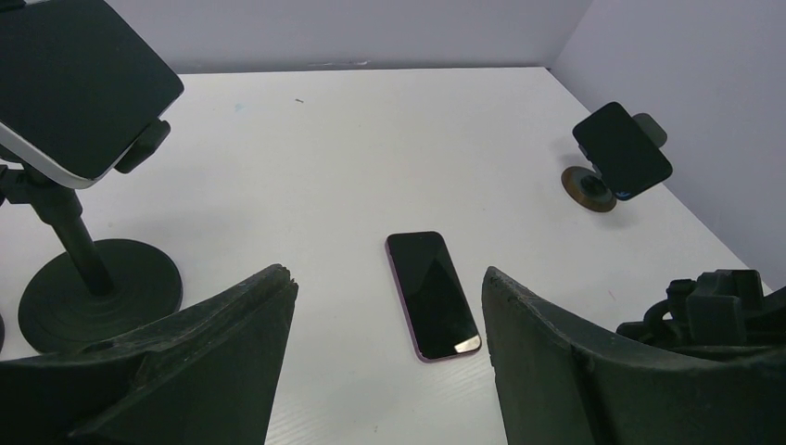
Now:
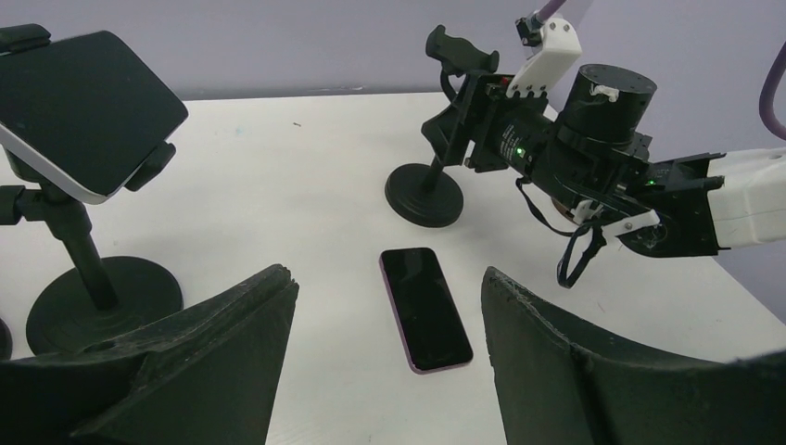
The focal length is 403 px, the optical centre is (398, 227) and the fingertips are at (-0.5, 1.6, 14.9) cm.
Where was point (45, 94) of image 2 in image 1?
[21, 63]
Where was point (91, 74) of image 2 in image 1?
[74, 42]
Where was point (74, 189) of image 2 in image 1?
[56, 173]
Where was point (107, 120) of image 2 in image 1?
[93, 95]
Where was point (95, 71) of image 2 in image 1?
[79, 39]
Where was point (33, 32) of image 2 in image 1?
out of view
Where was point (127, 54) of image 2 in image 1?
[116, 21]
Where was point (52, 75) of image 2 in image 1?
[29, 42]
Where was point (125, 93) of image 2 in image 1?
[113, 64]
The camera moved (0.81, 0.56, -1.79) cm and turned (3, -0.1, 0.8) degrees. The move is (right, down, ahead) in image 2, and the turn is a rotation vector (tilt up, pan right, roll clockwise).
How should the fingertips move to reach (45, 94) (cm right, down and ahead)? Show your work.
In image 1: (21, 63)
Lens distortion: small
Without the rotation = (21, 63) rotated by (-3, 0.1, -0.8) degrees = (27, 92)
Disparity in x = 27 - 45 = -18 px
Pixels from centre = 27 - 398 = -371 px
Depth = (focal length * move right - pixels from centre * move ahead) / disparity = (403 * 0.81 - (-371) * (-1.79)) / (-18) = (326.43 - 664.09) / (-18) = -337.66 / (-18) = 18.8 cm
Right of the camera ~ -16.7 cm
Down from the camera ~ -6.3 cm
Offset = (right, down, depth) - fingertips = (-16.7, -6.3, 18.8) - (-0.5, 1.6, 14.9) = (-16.2, -7.9, 3.9) cm
Is that point where the fingertips would close? no
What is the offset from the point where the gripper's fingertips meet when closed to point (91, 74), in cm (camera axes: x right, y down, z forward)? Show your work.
In image 1: (74, 42)
Lens distortion: small
Without the rotation = (74, 42) rotated by (-3, 0.1, -0.8) degrees = (80, 72)
Disparity in x = 80 - 91 = -11 px
Pixels from centre = 80 - 398 = -318 px
Depth = (focal length * move right - pixels from centre * move ahead) / disparity = (403 * 0.81 - (-318) * (-1.79)) / (-11) = (326.43 - 569.22) / (-11) = -242.79 / (-11) = 22.1 cm
Right of the camera ~ -17.1 cm
Down from the camera ~ -8.5 cm
Offset = (right, down, depth) - fingertips = (-17.1, -8.5, 22.1) - (-0.5, 1.6, 14.9) = (-16.6, -10.1, 7.2) cm
Is that point where the fingertips would close? no
